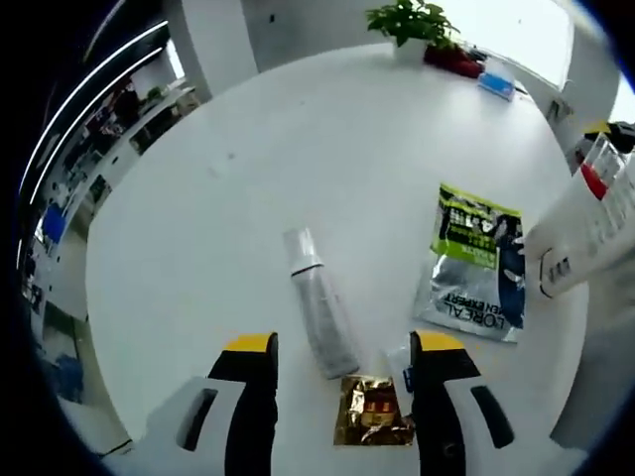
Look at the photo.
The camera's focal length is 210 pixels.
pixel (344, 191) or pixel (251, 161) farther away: Pixel (251, 161)
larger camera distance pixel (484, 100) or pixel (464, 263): Pixel (484, 100)
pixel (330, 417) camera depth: 4.8 inches
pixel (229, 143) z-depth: 12.7 inches
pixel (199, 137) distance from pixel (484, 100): 30.0 inches
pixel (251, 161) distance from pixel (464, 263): 12.0 inches
